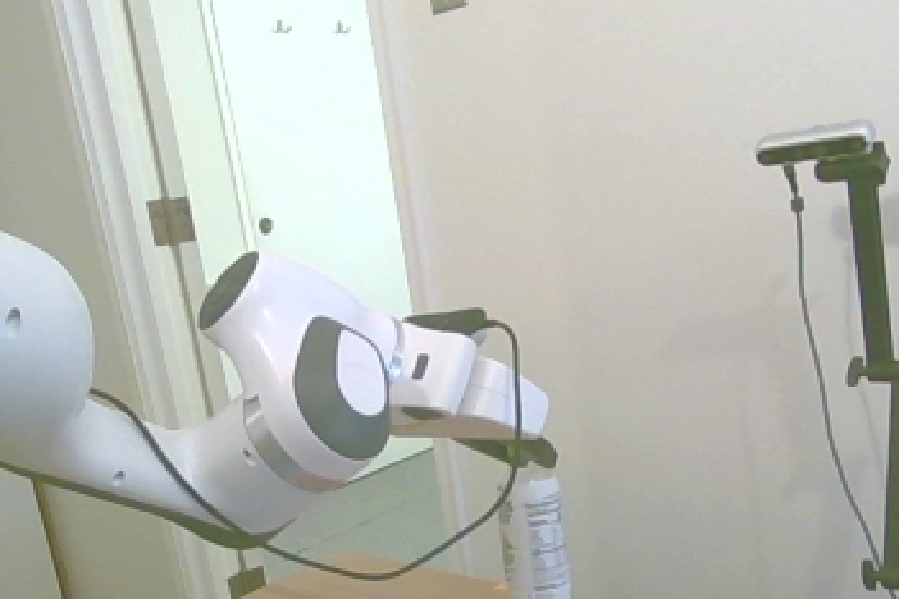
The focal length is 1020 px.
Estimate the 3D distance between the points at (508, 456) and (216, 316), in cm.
32.6
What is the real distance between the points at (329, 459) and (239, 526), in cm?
9.7
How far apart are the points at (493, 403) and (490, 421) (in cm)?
1.4
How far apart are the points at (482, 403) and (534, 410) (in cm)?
4.7
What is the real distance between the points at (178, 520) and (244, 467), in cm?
6.9
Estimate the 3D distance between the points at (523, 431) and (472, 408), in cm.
4.8
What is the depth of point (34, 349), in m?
0.518
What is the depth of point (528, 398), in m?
0.793
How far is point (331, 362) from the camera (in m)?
0.678
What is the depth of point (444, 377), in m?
0.762
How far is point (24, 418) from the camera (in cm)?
54.3
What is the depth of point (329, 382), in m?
0.671
